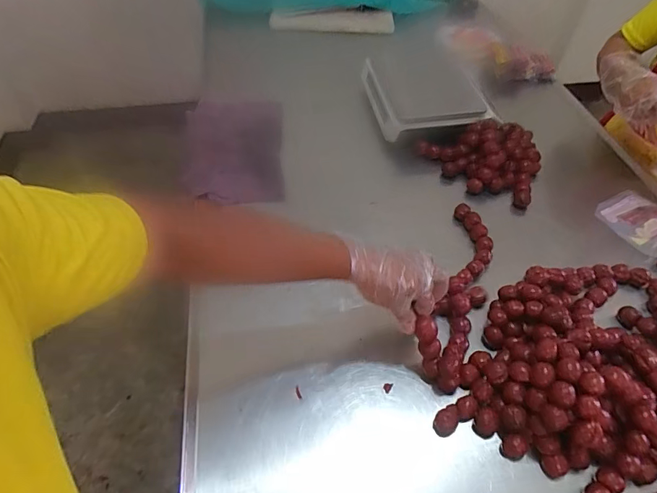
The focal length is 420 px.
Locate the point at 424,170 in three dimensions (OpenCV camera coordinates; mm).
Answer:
(245, -193, 1025)

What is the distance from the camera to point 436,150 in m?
1.006

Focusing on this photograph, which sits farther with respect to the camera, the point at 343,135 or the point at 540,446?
the point at 343,135

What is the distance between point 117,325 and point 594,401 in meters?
1.495

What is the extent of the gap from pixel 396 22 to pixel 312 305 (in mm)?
1252

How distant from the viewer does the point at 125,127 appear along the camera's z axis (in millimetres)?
1262

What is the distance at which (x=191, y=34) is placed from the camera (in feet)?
3.870

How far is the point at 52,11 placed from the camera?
1208mm

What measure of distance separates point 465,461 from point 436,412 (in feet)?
0.257

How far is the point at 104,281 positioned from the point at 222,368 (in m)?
0.419

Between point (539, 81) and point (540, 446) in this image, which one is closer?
point (540, 446)

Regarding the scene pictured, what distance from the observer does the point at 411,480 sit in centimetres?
61.6

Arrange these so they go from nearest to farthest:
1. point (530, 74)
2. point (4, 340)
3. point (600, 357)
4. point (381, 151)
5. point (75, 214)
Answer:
point (4, 340) → point (75, 214) → point (600, 357) → point (381, 151) → point (530, 74)

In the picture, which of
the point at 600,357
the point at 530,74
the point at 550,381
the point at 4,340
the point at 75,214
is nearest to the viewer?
the point at 4,340

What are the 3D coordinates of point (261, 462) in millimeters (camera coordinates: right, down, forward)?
(-98, 325, 641)

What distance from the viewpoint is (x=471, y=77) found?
1.257 metres

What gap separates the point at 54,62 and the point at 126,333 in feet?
3.029

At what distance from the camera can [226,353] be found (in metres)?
0.716

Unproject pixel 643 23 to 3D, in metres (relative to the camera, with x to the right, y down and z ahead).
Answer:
(0.783, -0.554, 0.956)

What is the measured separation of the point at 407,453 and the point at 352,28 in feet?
4.349

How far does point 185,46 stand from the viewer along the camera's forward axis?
122.6 centimetres

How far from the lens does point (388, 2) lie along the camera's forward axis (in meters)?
1.468

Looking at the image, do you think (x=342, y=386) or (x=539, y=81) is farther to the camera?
(x=539, y=81)
